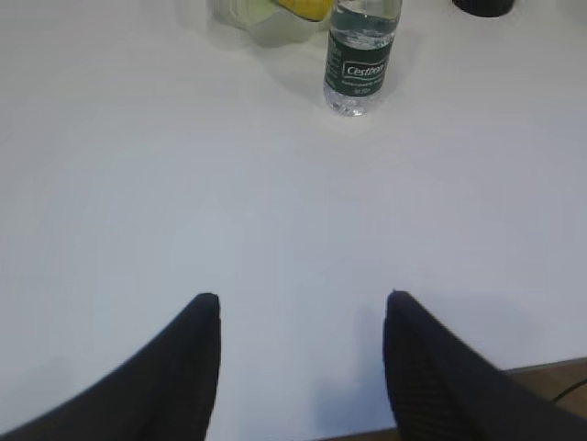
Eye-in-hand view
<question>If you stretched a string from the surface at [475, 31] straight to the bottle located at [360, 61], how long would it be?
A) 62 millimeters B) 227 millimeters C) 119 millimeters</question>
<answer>B</answer>
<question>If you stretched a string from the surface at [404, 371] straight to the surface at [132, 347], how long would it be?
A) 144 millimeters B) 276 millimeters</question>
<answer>B</answer>
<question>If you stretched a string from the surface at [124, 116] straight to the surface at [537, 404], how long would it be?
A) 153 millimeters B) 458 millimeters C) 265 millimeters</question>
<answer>B</answer>
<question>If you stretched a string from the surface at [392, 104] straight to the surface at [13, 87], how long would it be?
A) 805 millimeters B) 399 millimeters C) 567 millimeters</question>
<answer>B</answer>
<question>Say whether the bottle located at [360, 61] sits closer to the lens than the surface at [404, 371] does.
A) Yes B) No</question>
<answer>B</answer>
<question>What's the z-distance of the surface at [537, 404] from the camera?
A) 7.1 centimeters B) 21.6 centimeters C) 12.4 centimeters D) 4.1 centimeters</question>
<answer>A</answer>
